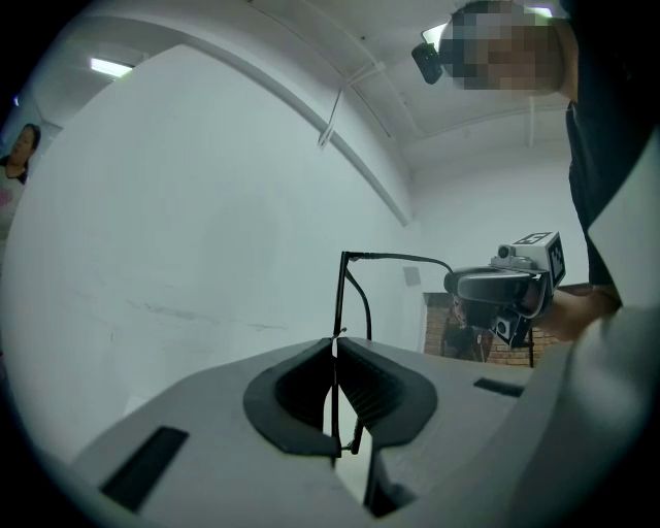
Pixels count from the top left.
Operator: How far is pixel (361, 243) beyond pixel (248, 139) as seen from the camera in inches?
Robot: Roughly 19.0 inches.
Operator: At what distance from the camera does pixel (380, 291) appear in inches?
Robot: Maybe 42.2 inches.
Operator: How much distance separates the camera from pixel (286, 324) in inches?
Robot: I'd say 22.1 inches.
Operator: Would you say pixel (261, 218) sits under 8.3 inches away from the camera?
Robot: No
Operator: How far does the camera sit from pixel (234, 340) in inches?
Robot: Close to 16.6 inches.
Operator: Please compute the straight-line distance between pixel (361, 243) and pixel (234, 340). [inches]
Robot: About 32.4 inches, straight-line.
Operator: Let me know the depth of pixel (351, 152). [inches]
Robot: Somewhere near 35.7 inches.
